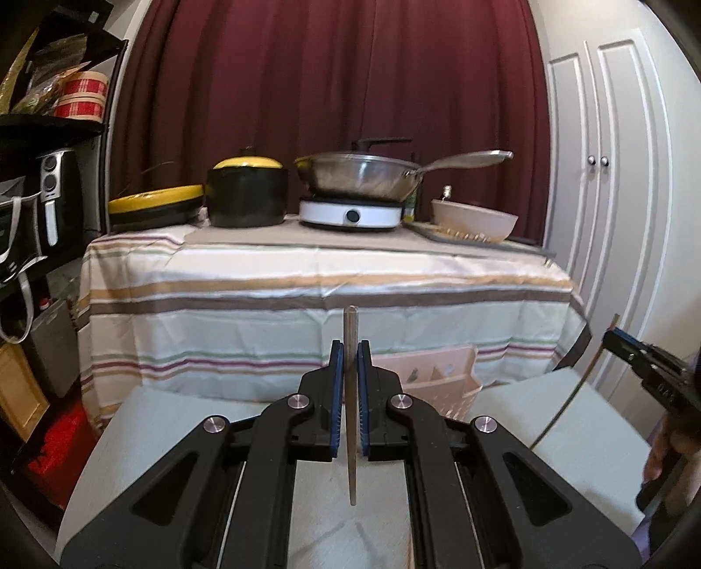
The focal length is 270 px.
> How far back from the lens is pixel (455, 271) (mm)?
506 mm.
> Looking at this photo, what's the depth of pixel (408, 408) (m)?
0.075 m.
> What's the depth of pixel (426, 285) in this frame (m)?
0.486 m.
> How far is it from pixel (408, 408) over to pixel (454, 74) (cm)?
119.5 cm.
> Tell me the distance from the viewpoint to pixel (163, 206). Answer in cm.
50.6 cm.
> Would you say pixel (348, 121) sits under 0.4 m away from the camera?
No.
